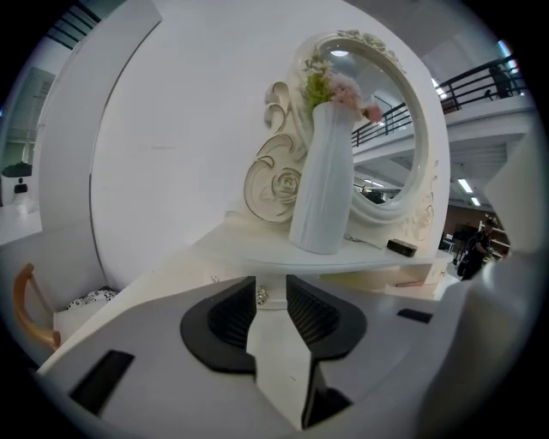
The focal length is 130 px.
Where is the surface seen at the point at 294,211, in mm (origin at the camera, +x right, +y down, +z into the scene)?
(34, -9, 210)

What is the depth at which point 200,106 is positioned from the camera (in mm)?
220

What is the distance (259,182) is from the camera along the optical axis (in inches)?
9.75

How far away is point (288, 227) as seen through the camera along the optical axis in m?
0.27

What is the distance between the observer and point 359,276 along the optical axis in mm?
275

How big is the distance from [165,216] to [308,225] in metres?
0.33

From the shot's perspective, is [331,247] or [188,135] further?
[188,135]

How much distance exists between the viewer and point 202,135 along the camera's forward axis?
0.23m

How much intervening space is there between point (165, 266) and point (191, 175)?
0.660ft

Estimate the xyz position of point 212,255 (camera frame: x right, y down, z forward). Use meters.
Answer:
(-0.071, 0.044, 0.137)

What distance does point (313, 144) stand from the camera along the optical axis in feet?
0.60

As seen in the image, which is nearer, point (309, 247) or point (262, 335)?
point (262, 335)

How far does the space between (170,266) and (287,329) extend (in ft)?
0.81

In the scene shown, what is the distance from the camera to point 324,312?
2.28 inches

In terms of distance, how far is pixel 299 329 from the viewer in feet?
0.26

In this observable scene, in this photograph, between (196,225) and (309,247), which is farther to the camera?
(196,225)

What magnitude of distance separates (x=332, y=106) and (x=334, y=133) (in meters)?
0.04

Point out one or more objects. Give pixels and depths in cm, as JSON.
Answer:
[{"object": "small crystal knob", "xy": [262, 294], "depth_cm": 15.2}]
